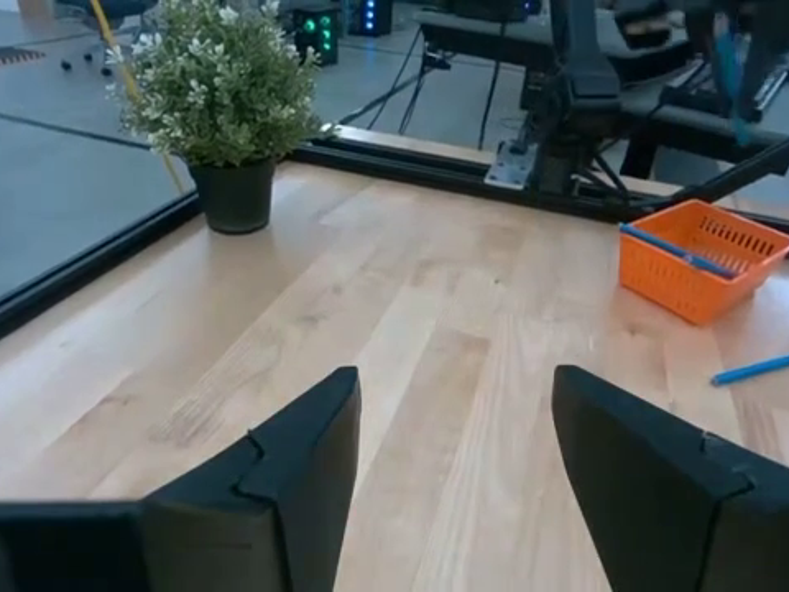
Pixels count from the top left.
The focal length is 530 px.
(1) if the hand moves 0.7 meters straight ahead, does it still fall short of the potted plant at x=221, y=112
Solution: no
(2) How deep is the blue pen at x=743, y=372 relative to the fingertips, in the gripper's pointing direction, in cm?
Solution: Ignoring sideways offset, the blue pen at x=743, y=372 is ahead of the fingertips along the tool axis by 28.3 centimeters.
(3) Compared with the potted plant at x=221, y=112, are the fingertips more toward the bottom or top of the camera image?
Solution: The fingertips are closer to the bottom edge than the potted plant at x=221, y=112.
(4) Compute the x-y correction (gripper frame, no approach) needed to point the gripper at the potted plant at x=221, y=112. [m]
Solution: To center the potted plant at x=221, y=112 on the tool axis, the gripper moves 0.172 meters to the left and 0.052 meters up.
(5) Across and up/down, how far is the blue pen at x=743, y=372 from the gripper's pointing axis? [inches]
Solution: The sideways and vertical offset from the gripper's axis to the blue pen at x=743, y=372 is 10.0 inches to the right and 5.6 inches down.
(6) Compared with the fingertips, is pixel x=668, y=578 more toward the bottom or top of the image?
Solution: Pixel x=668, y=578 is nearer the bottom of the image than the fingertips.
